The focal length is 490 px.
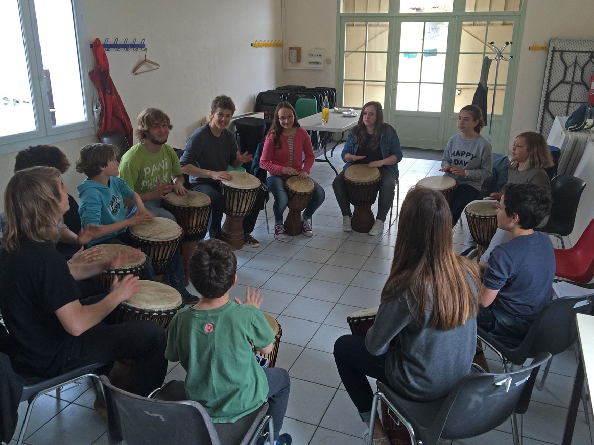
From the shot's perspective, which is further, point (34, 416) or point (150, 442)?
point (34, 416)

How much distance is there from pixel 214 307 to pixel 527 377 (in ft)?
3.24

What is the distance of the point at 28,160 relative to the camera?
2.39m

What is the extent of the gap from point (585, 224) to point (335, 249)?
75.1 inches

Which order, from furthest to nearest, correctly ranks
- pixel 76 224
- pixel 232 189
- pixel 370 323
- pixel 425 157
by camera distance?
1. pixel 425 157
2. pixel 232 189
3. pixel 76 224
4. pixel 370 323

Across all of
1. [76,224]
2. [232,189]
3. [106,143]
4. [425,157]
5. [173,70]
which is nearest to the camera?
[76,224]

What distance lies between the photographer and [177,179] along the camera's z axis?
3.36m

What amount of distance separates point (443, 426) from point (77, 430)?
1.52 meters

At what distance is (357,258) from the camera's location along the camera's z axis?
3.79 meters

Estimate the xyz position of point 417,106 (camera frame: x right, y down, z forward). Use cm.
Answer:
(192, -185, 775)

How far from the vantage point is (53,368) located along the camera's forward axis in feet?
5.76

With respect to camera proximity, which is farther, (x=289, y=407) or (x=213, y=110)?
(x=213, y=110)

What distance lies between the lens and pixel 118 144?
444 centimetres

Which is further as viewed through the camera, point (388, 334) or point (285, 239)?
point (285, 239)

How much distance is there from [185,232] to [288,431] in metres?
1.63

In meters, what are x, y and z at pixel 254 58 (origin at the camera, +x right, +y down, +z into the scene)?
(-0.63, -2.43, 7.20)

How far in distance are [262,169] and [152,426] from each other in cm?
300

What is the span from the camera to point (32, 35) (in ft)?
12.4

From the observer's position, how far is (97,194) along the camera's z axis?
2525 millimetres

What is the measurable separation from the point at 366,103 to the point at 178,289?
2.21 m

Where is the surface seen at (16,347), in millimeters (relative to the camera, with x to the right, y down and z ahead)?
(-1052, 471, 1825)

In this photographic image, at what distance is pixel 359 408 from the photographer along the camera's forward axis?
1932 mm

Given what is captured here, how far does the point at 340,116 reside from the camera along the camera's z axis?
232 inches
